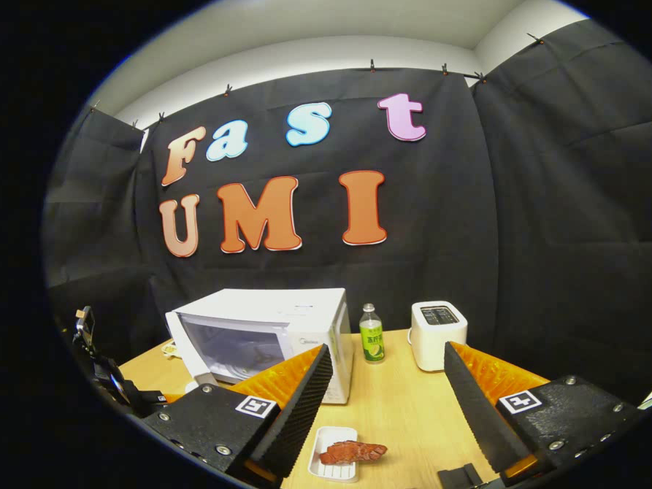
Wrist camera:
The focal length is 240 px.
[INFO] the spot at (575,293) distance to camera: 38.0 cm.
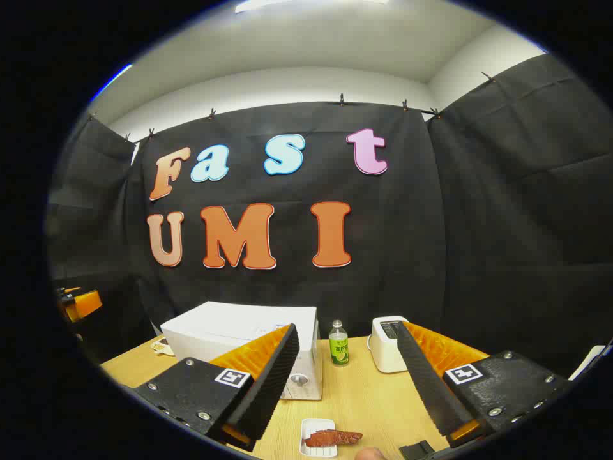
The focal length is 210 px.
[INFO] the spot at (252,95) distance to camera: 99.6 cm.
